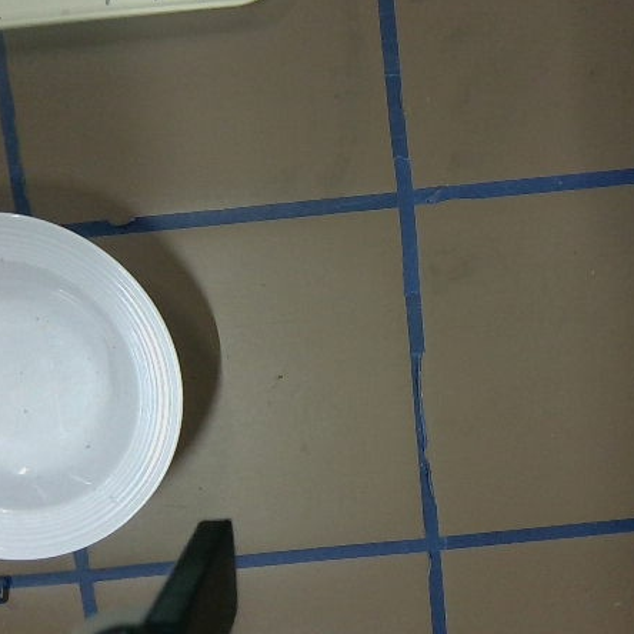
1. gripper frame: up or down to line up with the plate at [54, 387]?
down
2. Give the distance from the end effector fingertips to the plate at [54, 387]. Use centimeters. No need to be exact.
36 cm
